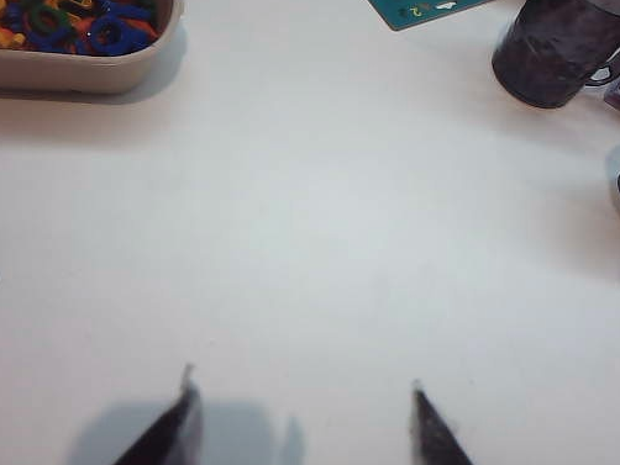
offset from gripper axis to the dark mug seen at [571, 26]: Right by 14.9 cm / down by 3.1 cm.
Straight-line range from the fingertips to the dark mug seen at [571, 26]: 35.7 cm.
